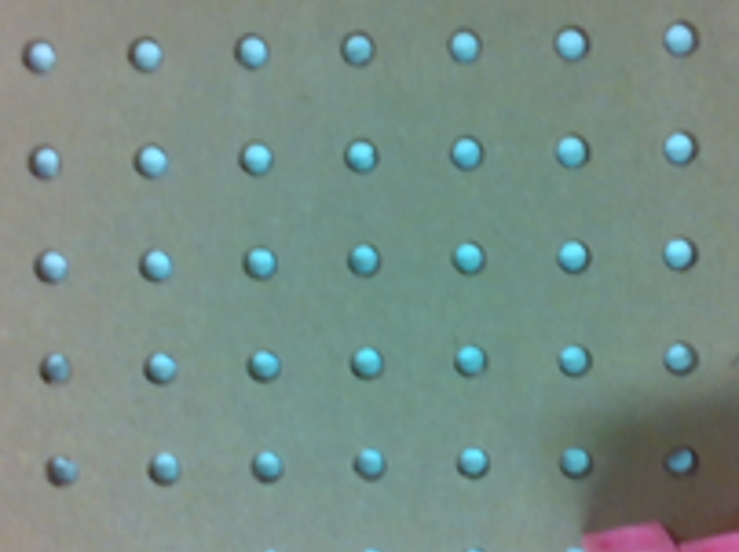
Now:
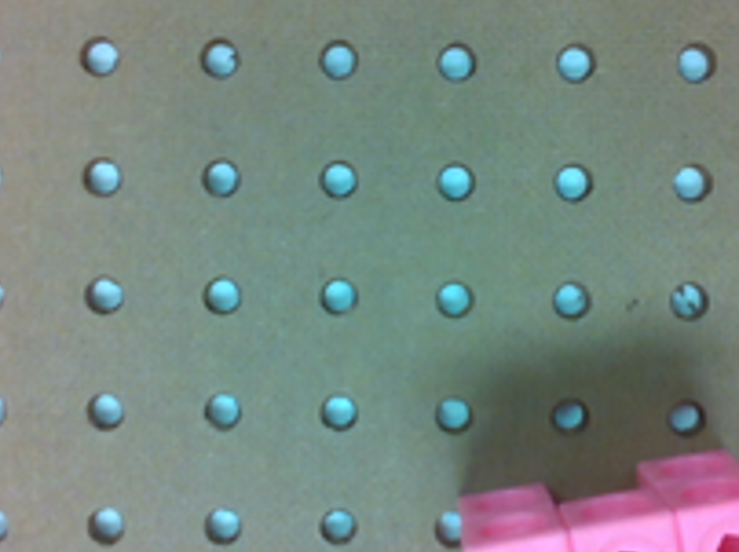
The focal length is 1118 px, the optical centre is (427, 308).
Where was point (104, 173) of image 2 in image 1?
[260, 259]
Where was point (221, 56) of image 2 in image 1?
[362, 153]
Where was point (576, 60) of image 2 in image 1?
[680, 144]
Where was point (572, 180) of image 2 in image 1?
[679, 252]
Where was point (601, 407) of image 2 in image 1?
[710, 452]
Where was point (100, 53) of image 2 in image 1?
[255, 154]
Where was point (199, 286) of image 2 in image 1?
[346, 356]
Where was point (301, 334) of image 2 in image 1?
[439, 395]
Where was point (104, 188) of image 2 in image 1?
[261, 272]
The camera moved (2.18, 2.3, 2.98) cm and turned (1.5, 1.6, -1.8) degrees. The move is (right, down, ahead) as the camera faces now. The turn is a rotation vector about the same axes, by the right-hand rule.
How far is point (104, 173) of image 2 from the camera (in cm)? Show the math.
In image 1: (260, 259)
Lens distortion: small
Corrected for the turn = (260, 259) rotated by (-1.5, -1.6, 1.8) degrees = (229, 282)
Parallax in x = 229 - 104 = 125 px
Pixels from centre = 229 - 427 = -198 px
Depth = (focal length * move right - pixels from centre * move ahead) / parallax = (1118 * 2.18 - (-198) * 2.98) / 125 = (2437.24 - (-590.04)) / 125 = 3027.28 / 125 = 24.2 cm
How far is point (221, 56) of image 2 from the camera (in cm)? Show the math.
In image 1: (362, 153)
Lens distortion: small
Corrected for the turn = (362, 153) rotated by (-1.5, -1.6, 1.8) degrees = (335, 180)
Parallax in y = 180 - 56 = 124 px
Pixels from centre = 180 - 308 = -128 px
Depth = (focal length * move down - pixels from centre * move ahead) / parallax = (1118 * 2.3 - (-128) * 2.98) / 124 = (2571.4 - (-381.44)) / 124 = 2952.84 / 124 = 23.8 cm
